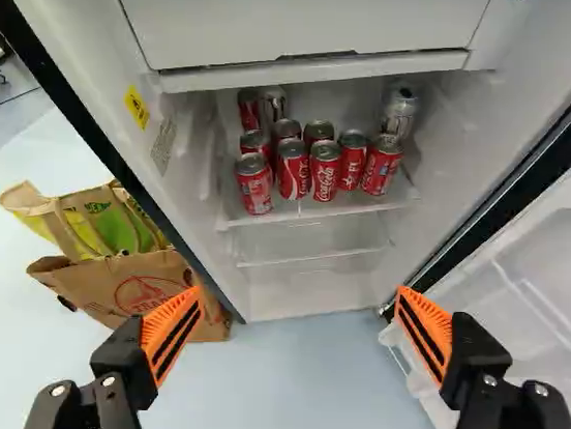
When you look at this photo, can you tell me which of the two, the shelf at [306, 210] or the brown paper bag at [120, 288], is positioned farther away from the camera that took it? -> the brown paper bag
Need depth of the silver can at [400, 108] from the camera. -> 410 millimetres
Which object lies further away from the lens, the yellow-green bag at [101, 219] or the mini fridge at [204, 238]? -> the yellow-green bag
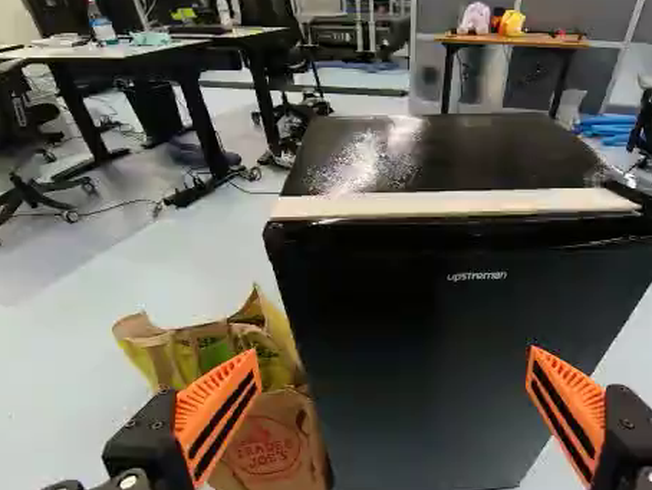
Need depth of the small black fridge at [447, 341] from the camera. -> 430 millimetres
Which object lies further away from the lens, the light strip at [461, 201] or the point at [394, 33]? -> the point at [394, 33]
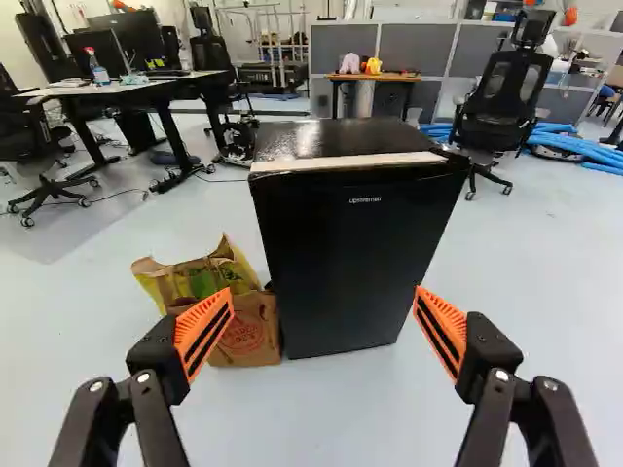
Need depth of the floor at [322, 419] from the camera. -> 789 millimetres
Which object lies further away from the lens, the black fridge at [355, 244] or the point at [108, 43]? -> the point at [108, 43]
